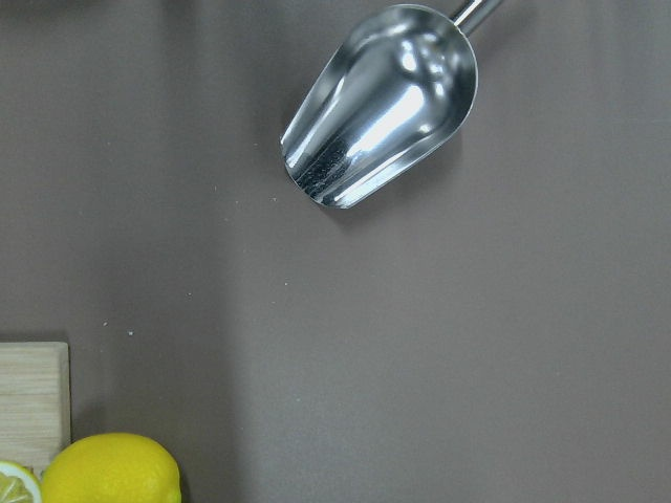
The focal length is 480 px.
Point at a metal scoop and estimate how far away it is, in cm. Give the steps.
Position in the image: (384, 100)
Opposite edges: (341, 45), (451, 137)
Size in pixels = √((451 − 341)² + (137 − 45)²) = 143 px
Physical size ≈ 9.7 cm
Depth = focal length × physical size / size in pixels = 480 × 9.7 / 143 = 32.6 cm
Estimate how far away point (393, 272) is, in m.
0.364
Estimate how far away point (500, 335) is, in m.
0.369
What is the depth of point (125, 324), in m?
0.355
